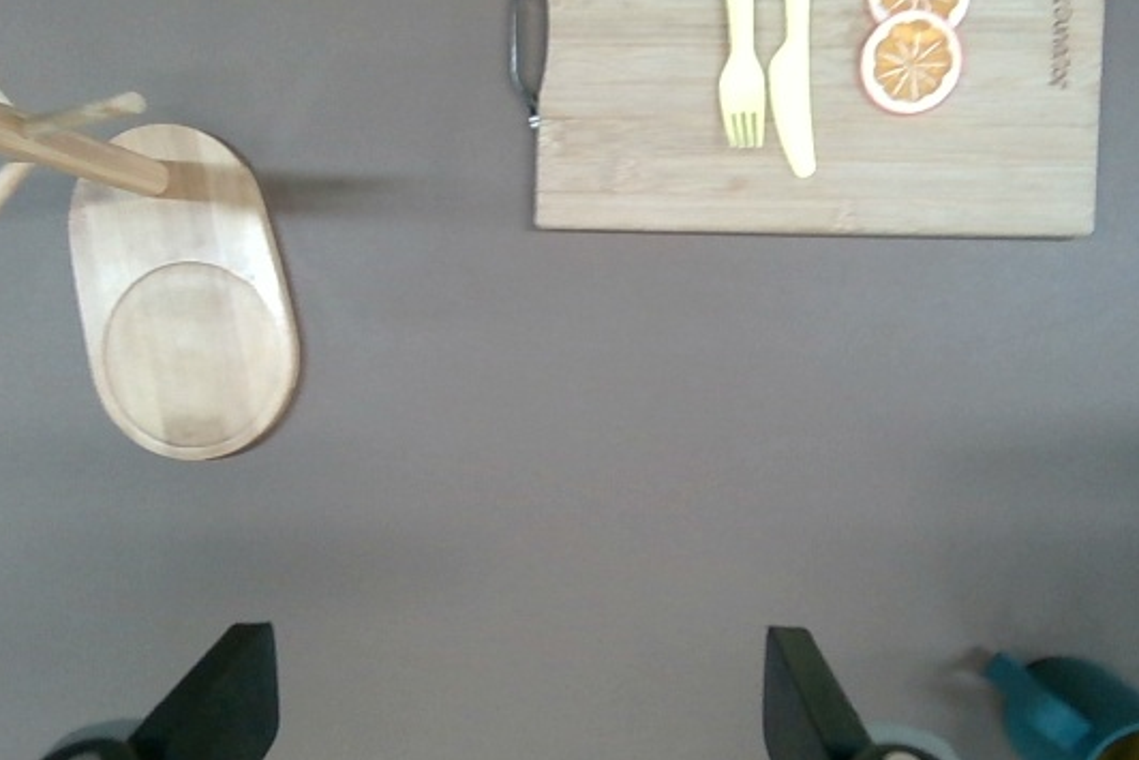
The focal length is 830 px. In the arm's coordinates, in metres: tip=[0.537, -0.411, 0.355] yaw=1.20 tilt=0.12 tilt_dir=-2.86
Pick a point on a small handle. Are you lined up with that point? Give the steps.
Small handle: pixel (529, 95)
Where the gripper would land: (599, 461)
Error right in the picture ≈ -0.038 m
Error up in the picture ≈ 0.229 m
Picture right, in the arm's axes = (cos(yaw), sin(yaw)) = (cos(1.20), sin(1.20)) = (0.362, 0.932)
Picture up, in the arm's axes = (-sin(yaw), cos(yaw)) = (-0.932, 0.362)
Move = error right × picture right + error up × picture up = -0.038 × (0.362, 0.932) + 0.229 × (-0.932, 0.362) = (-0.227, 0.047) m
New position = tip + move = (0.537, -0.411) + (-0.227, 0.047) = (0.310, -0.364) m
Length of the move = √((-0.227)² + 0.047²) = 0.232 m
Lined up (within 0.02 m)? 0.232 ≥ 0.02, so no
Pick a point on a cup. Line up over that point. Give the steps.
Cup: pixel (1075, 720)
Where the gripper would land: (599, 461)
Error right in the picture ≈ 0.245 m
Error up in the picture ≈ -0.126 m
Picture right, in the arm's axes = (cos(yaw), sin(yaw)) = (cos(1.20), sin(1.20)) = (0.362, 0.932)
Picture up, in the arm's axes = (-sin(yaw), cos(yaw)) = (-0.932, 0.362)
Move = error right × picture right + error up × picture up = 0.245 × (0.362, 0.932) + (-0.126) × (-0.932, 0.362) = (0.206, 0.183) m
New position = tip + move = (0.537, -0.411) + (0.206, 0.183) = (0.743, -0.228) m
Length of the move = √(0.206² + 0.183²) = 0.276 m
Lined up to begin with (within 0.02 m)? 0.276 ≥ 0.02, so no
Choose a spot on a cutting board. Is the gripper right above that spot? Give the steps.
Cutting board: pixel (634, 157)
Where the gripper would land: (599, 461)
Error right in the picture ≈ 0.027 m
Error up in the picture ≈ 0.185 m
Picture right, in the arm's axes = (cos(yaw), sin(yaw)) = (cos(1.20), sin(1.20)) = (0.362, 0.932)
Picture up, in the arm's axes = (-sin(yaw), cos(yaw)) = (-0.932, 0.362)
Move = error right × picture right + error up × picture up = 0.027 × (0.362, 0.932) + 0.185 × (-0.932, 0.362) = (-0.163, 0.092) m
New position = tip + move = (0.537, -0.411) + (-0.163, 0.092) = (0.374, -0.319) m
Length of the move = √((-0.163)² + 0.092²) = 0.187 m
Lined up (within 0.02 m)? 0.187 ≥ 0.02, so no
